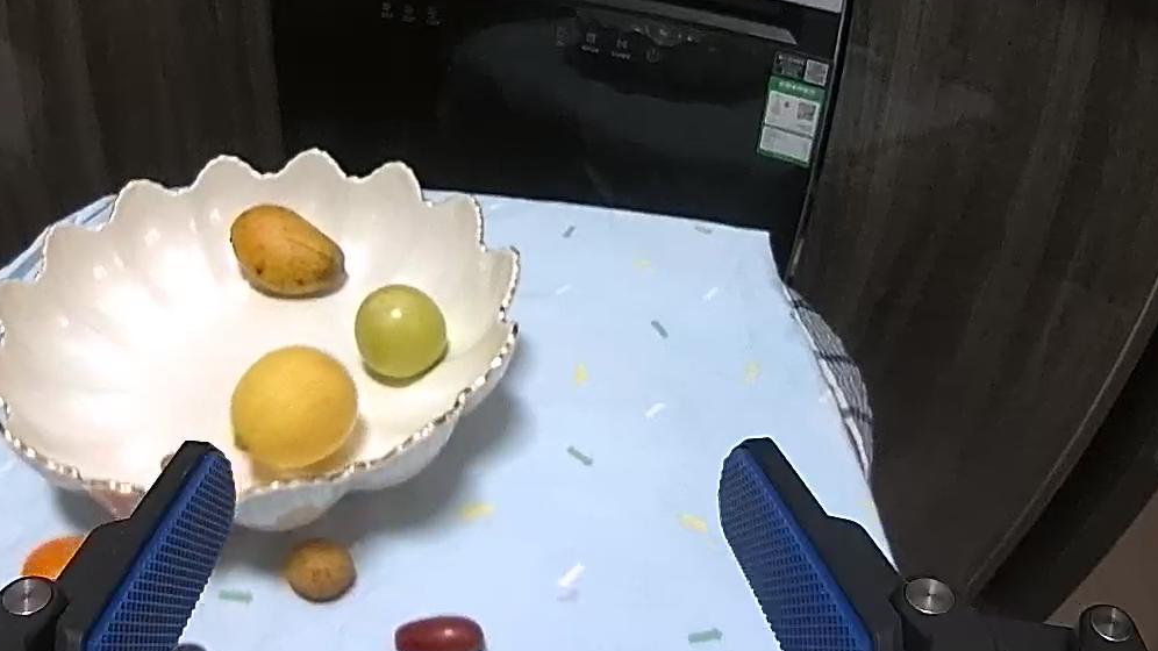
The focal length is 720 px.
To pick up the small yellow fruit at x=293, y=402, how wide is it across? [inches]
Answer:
2.1 inches
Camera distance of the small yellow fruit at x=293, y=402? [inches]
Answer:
11.5 inches
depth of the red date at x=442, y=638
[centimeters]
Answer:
23.8 centimeters
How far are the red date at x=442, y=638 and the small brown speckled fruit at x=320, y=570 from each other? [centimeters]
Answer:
5.6 centimeters
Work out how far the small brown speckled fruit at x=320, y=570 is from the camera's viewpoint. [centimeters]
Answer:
25.8 centimeters
